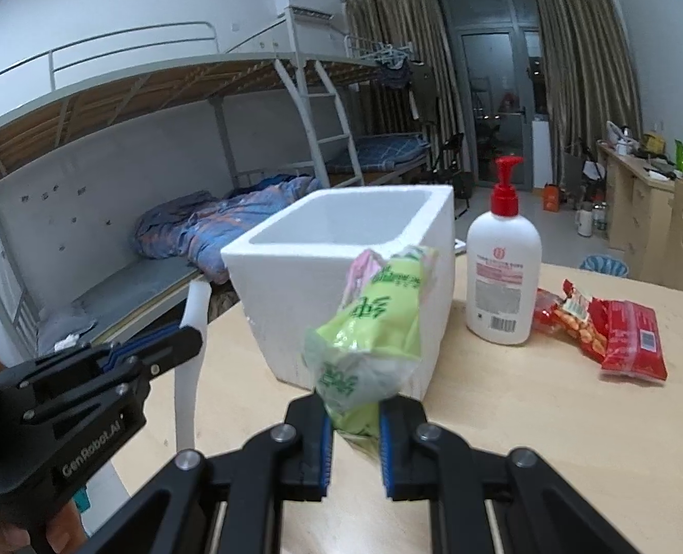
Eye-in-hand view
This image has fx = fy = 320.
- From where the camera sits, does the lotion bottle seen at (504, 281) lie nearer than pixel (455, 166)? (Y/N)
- Y
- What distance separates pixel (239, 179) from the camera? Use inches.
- about 98.7in
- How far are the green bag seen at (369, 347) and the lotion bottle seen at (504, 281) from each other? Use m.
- about 0.241m
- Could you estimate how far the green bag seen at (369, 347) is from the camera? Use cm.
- about 8.6cm
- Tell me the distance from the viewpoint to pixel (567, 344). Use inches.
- about 11.1in
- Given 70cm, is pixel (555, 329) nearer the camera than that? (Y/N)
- Y
